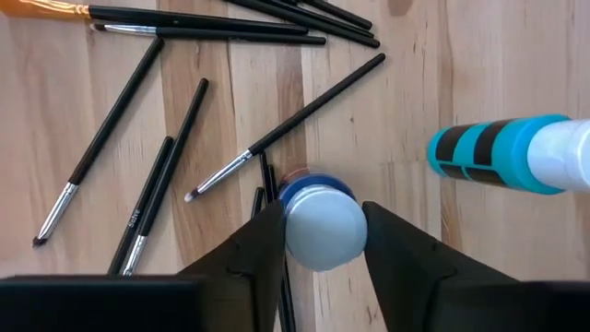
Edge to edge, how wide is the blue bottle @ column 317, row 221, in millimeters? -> 24 mm
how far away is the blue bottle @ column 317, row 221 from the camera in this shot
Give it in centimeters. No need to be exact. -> 9 cm
